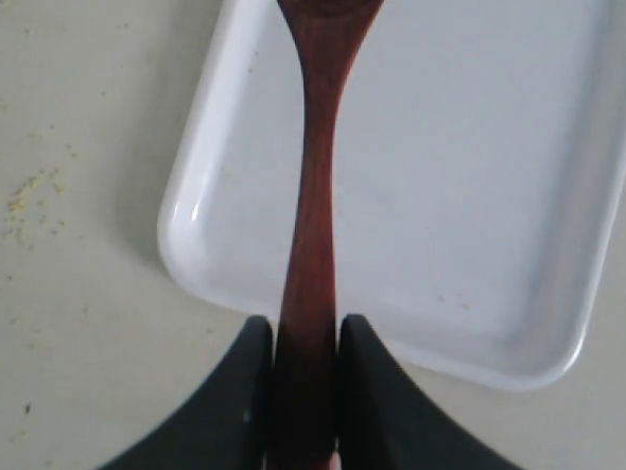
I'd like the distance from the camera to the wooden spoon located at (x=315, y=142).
10.9 cm

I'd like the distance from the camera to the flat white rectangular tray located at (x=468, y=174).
24.6 cm

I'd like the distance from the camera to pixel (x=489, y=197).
24.7 cm

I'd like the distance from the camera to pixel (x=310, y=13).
11.6 cm

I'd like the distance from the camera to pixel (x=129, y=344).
23.7 cm

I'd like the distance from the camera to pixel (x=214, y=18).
24.0 cm

